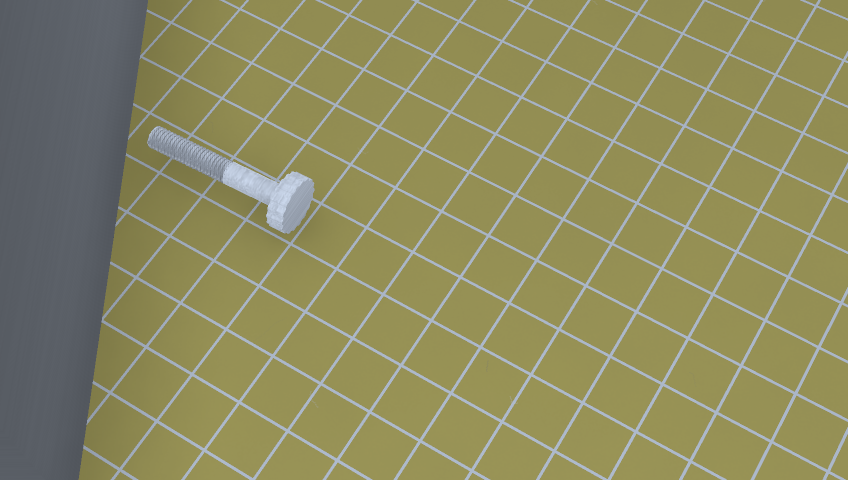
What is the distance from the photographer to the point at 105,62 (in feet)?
1.300

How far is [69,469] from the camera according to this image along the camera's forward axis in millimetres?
357

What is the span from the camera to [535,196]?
40.9cm

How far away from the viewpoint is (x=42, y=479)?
335 millimetres

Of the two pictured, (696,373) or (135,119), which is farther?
(135,119)

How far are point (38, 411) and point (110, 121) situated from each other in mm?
110

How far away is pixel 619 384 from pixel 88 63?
18.6 cm

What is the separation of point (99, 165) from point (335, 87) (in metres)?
0.087

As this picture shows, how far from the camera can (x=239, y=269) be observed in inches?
15.68

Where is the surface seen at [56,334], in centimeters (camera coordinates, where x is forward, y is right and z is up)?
(34.5, -10.1, -2.6)

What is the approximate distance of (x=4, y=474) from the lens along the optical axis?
33.1cm

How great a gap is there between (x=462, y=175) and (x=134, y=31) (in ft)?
0.409

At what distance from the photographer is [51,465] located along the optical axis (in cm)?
34.0

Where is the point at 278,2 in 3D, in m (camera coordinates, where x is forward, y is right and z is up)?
(0.452, -0.052, 0.085)

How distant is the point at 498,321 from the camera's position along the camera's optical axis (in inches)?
15.26

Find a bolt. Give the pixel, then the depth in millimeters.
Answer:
(255,185), 398 millimeters

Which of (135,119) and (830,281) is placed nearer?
(830,281)

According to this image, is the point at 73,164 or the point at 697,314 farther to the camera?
the point at 697,314
